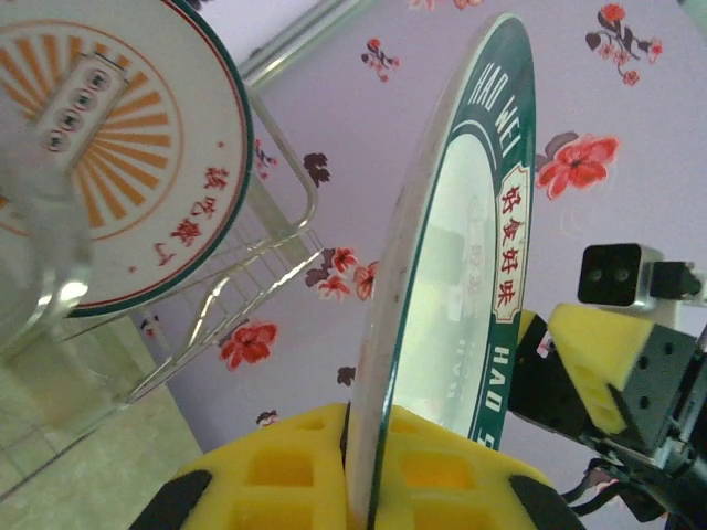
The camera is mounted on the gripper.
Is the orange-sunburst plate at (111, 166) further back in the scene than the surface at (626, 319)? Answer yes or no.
Yes.

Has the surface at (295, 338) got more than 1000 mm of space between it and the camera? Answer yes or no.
No.

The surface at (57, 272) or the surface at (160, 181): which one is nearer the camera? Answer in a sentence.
In this photo, of the surface at (57, 272) and the surface at (160, 181), the one closer to the camera is the surface at (57, 272).

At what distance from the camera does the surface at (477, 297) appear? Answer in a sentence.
The camera is separated from the surface at (477, 297) by 181 mm.

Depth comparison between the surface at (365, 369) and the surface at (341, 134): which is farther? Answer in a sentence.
Of the surface at (365, 369) and the surface at (341, 134), the more remote from the camera is the surface at (341, 134).

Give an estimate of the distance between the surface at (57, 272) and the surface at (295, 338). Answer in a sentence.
Taking depth into account, the surface at (57, 272) and the surface at (295, 338) are 587 mm apart.

